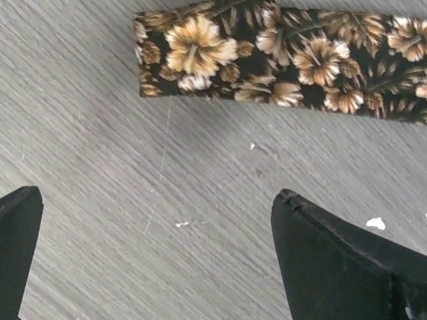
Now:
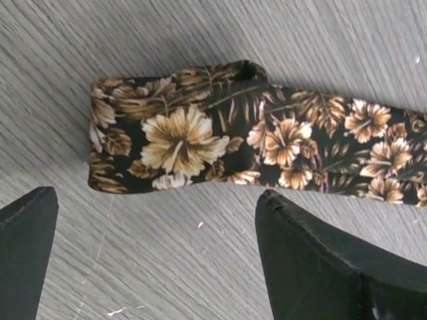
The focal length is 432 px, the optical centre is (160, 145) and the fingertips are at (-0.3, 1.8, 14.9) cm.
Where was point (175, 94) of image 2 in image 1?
[187, 8]
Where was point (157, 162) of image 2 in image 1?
[180, 66]
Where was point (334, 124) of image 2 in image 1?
[376, 43]
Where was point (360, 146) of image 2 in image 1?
[411, 64]
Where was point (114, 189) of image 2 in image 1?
[154, 93]
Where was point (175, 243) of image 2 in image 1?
[230, 163]
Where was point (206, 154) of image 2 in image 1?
[217, 55]
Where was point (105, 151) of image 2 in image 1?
[143, 62]
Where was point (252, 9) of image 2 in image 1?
out of view
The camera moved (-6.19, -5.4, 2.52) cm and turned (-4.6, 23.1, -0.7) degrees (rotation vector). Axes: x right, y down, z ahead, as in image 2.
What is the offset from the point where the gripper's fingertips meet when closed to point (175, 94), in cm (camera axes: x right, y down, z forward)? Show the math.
In image 1: (187, 8)
Lens distortion: small
With the camera's turn undone = (187, 8) rotated by (4.6, -23.1, 0.7) degrees = (7, -42)
Disparity in x = 7 − 175 = -168 px
Pixels from centre = 7 − 160 = -153 px
Depth = (focal length × move right − pixels from centre × move ahead) ÷ disparity = (432 × (-6.19) − (-153) × 2.52) ÷ (-168) = (-2674.08 − (-385.56)) ÷ (-168) = -2288.52 ÷ (-168) = 13.6 cm
Right of the camera = (x − centre x) × depth ÷ focal length = (175 − 160) × 13.6 ÷ 432 = 0.5 cm
Down from the camera = (y − centre y) × depth ÷ focal length = (94 − 145) × 13.6 ÷ 432 = -1.6 cm
Offset = (right, down, depth) − fingertips = (0.5, -1.6, 13.6) − (-0.3, 1.8, 14.9) = (0.8, -3.4, -1.3) cm
Between the fingers? no
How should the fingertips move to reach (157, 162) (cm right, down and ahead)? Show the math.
In image 1: (180, 66)
Lens distortion: small
With the camera's turn undone = (180, 66) rotated by (4.6, -23.1, 0.7) degrees = (-1, 22)
Disparity in x = -1 − 157 = -158 px
Pixels from centre = -1 − 160 = -161 px
Depth = (focal length × move right − pixels from centre × move ahead) ÷ disparity = (432 × (-6.19) − (-161) × 2.52) ÷ (-158) = (-2674.08 − (-405.72)) ÷ (-158) = -2268.36 ÷ (-158) = 14.4 cm
Right of the camera = (x − centre x) × depth ÷ focal length = (157 − 160) × 14.4 ÷ 432 = -0.1 cm
Down from the camera = (y − centre y) × depth ÷ focal length = (162 − 145) × 14.4 ÷ 432 = 0.6 cm
Offset = (right, down, depth) − fingertips = (-0.1, 0.6, 14.4) − (-0.3, 1.8, 14.9) = (0.2, -1.2, -0.5) cm
Between the fingers? maybe
